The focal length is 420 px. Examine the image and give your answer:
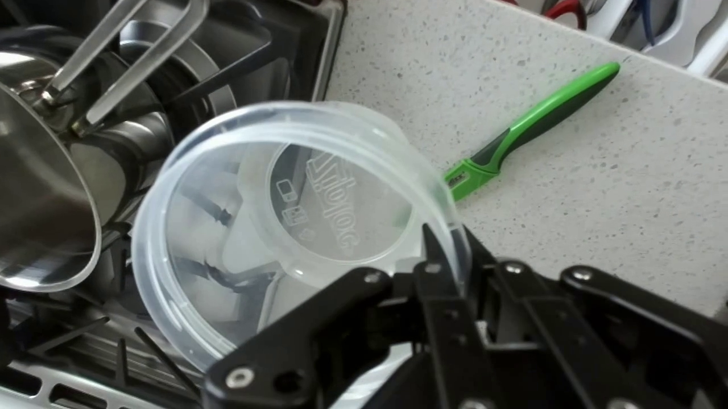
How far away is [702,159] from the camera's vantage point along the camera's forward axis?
1.014 ft

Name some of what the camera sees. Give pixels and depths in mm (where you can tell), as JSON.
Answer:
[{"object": "pot", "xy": [45, 188]}, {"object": "knife", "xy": [549, 113], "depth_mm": 300}, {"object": "stove", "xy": [310, 63], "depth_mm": 300}, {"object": "box", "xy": [318, 221], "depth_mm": 210}]

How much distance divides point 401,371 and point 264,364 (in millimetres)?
29

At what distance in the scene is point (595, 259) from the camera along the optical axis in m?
0.365

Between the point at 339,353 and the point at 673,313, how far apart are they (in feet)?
0.274

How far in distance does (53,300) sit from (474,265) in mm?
540

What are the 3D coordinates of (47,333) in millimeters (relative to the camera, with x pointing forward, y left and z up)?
(500, 383, -153)

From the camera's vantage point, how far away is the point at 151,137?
0.310 metres

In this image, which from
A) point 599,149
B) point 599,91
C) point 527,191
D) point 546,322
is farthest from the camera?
point 527,191

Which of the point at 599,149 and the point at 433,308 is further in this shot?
the point at 599,149

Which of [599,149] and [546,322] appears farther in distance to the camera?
[599,149]

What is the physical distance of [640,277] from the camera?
366 mm

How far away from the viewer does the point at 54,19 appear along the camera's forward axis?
340mm

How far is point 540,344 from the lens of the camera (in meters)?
0.089

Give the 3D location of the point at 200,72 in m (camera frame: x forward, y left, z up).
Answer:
(0.321, 0.128, 0.103)

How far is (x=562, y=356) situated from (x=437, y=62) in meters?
0.265

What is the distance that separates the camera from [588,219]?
1.142ft

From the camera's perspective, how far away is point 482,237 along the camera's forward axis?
375mm
